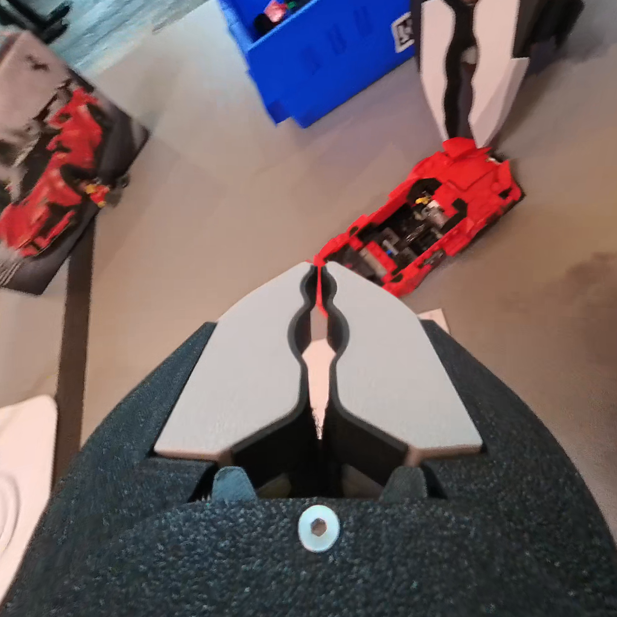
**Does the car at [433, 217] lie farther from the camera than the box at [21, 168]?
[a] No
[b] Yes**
a

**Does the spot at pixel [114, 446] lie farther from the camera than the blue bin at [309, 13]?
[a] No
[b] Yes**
a

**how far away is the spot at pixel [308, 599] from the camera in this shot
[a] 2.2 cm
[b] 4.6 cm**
b

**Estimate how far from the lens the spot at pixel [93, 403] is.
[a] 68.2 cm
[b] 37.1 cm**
b

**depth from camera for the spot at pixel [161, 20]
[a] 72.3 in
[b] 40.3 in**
a

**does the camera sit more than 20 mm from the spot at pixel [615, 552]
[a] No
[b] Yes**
b

